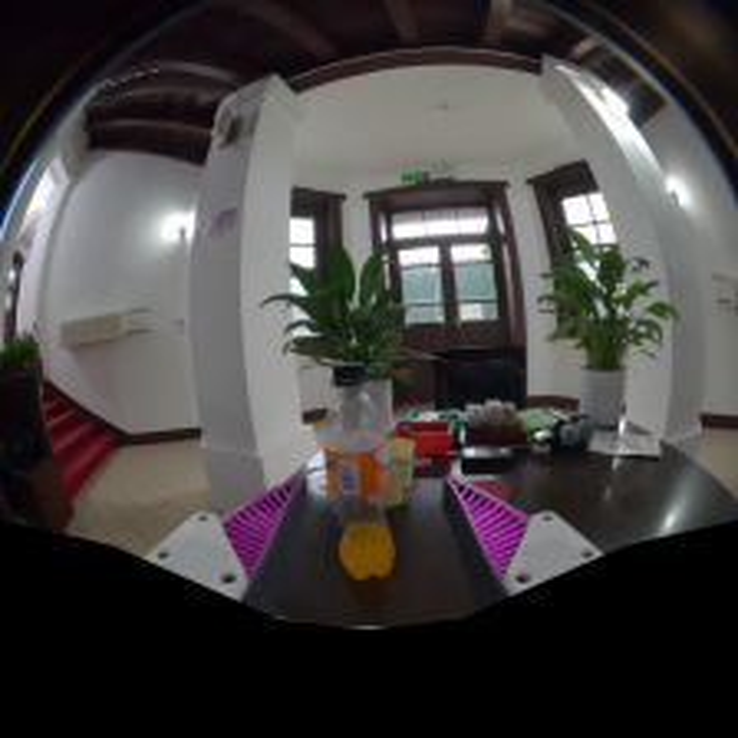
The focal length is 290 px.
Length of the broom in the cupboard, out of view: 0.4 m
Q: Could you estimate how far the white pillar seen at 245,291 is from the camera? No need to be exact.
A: 1.3m
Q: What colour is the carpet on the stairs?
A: Red
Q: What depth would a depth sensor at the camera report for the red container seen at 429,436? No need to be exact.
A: 0.6m
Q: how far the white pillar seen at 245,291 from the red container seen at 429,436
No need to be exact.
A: 1.1m
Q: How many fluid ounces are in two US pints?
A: Two US pints hold 32 US fluid ounces.
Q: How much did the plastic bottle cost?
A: I can't tell the bottle's price from the photo.
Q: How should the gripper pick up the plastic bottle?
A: Close the jaws gently around its middle and keep it upright, so the thin plastic isn't crushed.
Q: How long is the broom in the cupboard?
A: 0.4 m
